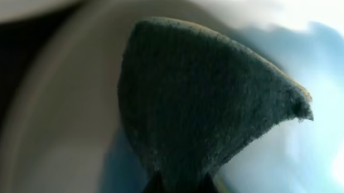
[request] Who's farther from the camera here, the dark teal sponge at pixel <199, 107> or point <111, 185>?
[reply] point <111, 185>
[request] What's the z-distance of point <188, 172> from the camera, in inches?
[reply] 3.1 inches
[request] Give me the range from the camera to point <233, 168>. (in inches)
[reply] 4.4 inches
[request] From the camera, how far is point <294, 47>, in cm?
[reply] 11.0 centimeters
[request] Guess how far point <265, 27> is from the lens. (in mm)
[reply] 109 millimeters
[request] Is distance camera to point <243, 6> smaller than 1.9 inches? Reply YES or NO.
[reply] NO
